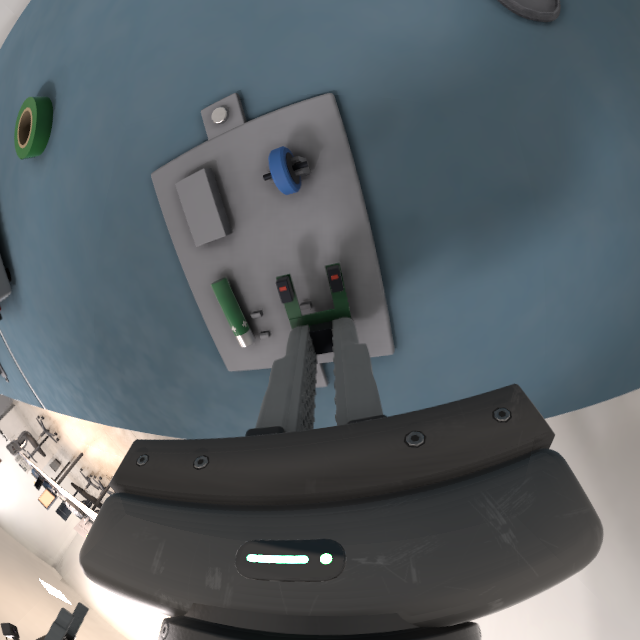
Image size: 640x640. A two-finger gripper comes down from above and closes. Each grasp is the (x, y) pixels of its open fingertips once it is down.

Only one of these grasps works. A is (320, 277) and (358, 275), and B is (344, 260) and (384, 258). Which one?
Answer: A

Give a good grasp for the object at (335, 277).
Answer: [[313, 277], [366, 264]]

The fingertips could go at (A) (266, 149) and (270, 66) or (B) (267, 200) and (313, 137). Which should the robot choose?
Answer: B

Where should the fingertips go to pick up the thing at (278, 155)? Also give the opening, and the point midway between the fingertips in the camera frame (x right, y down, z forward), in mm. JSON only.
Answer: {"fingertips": [[288, 215], [296, 126]], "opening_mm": 45, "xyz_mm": [-13, -71, 125]}

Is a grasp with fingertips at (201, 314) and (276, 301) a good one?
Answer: Yes

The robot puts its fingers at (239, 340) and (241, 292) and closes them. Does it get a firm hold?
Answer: No

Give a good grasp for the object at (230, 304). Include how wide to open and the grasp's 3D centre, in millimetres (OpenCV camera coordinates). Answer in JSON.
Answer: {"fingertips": [[216, 315], [257, 304]], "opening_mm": 32, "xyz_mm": [-52, -6, 172]}

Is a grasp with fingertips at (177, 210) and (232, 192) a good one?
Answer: Yes

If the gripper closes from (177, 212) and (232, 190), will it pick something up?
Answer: Yes

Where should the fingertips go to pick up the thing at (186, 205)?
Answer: [[176, 220], [238, 193]]

